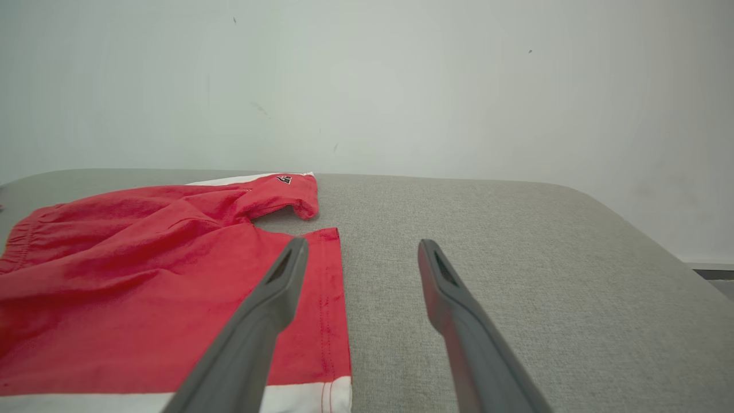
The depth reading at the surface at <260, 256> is 249 millimeters.
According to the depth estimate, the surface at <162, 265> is 231 millimeters from the camera.
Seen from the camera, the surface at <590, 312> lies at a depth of 219 millimeters.
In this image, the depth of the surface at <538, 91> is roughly 545 millimeters.
